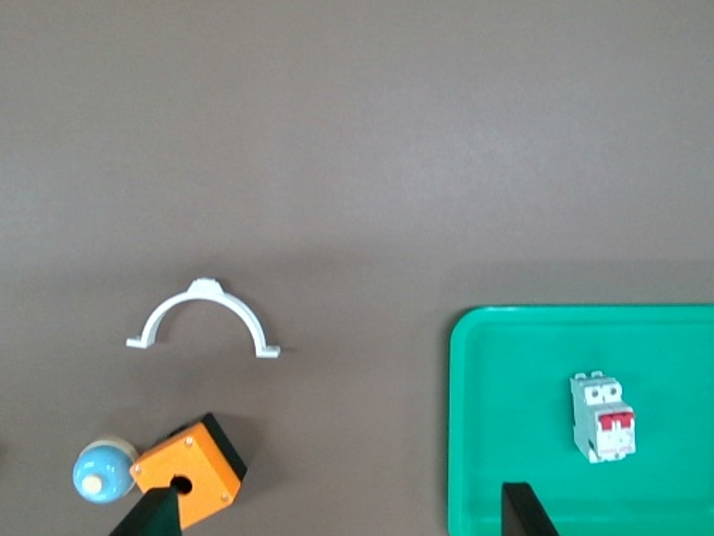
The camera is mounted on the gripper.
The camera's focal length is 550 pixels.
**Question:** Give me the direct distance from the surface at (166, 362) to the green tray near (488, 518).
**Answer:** 14.9 inches.

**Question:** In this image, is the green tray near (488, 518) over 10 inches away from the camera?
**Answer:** Yes.

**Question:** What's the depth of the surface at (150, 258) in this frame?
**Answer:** 21.9 inches.

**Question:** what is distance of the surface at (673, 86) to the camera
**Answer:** 20.3 inches.

